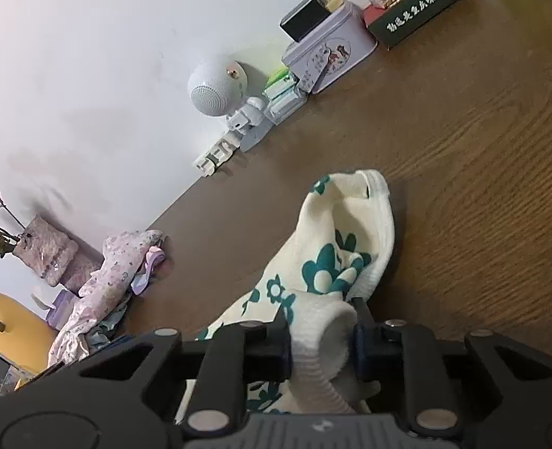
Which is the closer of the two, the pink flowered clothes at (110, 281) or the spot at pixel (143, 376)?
The spot at pixel (143, 376)
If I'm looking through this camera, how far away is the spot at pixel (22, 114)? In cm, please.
67.6 cm
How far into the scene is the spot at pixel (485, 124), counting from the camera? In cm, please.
18.6 cm
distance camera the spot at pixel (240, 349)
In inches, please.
3.4 in
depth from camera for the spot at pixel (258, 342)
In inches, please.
4.0 in
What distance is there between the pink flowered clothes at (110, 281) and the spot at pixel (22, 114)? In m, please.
0.459 m
